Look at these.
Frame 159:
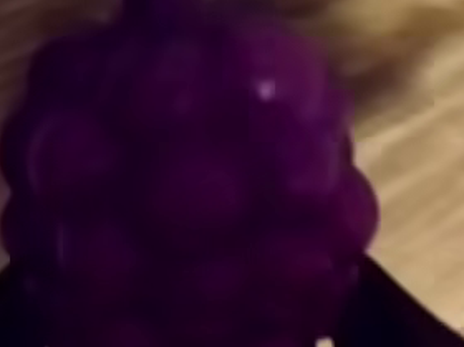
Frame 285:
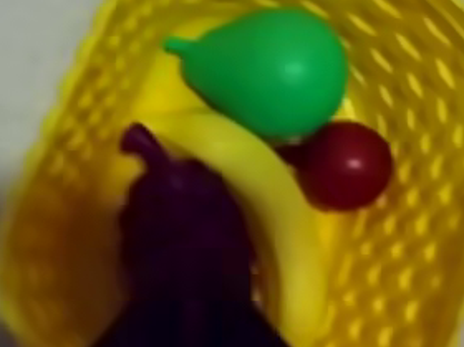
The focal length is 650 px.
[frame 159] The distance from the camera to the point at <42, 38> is 0.162 m.
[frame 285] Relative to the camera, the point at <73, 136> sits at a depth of 0.246 m.
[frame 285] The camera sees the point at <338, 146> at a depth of 0.308 m.
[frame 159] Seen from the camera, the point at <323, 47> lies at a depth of 0.182 m.
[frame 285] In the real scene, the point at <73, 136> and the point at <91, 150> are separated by 0.028 m, point to point.
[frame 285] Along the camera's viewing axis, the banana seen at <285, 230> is 0.300 m out.
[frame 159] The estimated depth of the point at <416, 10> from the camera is 0.183 m.
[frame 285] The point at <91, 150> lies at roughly 0.274 m from the camera.
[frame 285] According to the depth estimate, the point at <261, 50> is 0.289 m from the camera.
